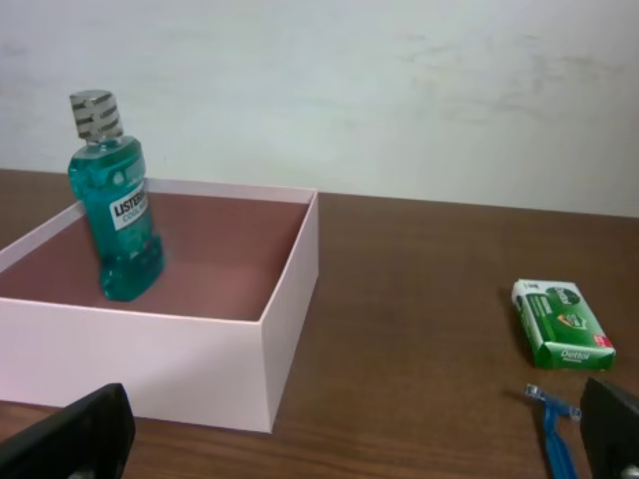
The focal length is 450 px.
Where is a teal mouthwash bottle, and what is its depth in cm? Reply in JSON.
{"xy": [107, 164], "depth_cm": 34.0}
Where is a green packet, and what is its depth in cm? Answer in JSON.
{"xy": [565, 335], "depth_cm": 34.0}
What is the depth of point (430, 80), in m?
0.547
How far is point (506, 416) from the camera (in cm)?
30.4
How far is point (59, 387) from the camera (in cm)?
28.6
